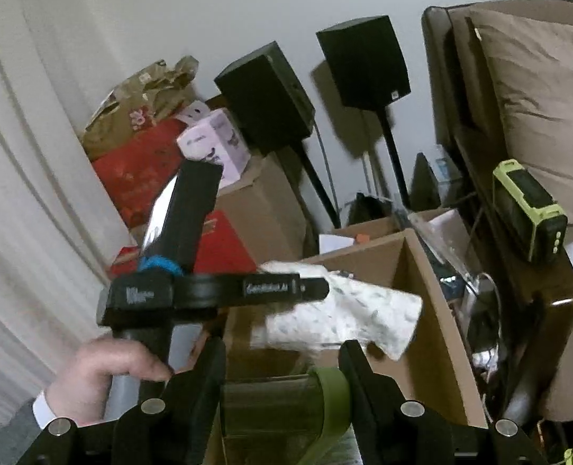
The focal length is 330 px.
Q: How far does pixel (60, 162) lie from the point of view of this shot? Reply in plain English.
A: Roughly 0.603 metres.
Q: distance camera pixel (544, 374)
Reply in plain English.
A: Maybe 0.360 metres.
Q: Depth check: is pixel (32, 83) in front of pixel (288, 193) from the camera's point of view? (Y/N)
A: Y
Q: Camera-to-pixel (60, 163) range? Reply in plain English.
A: It's 0.603 metres away.
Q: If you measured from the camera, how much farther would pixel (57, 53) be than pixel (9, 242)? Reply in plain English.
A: By about 0.206 metres.
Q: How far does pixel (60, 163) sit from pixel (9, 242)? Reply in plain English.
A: About 0.231 metres apart.
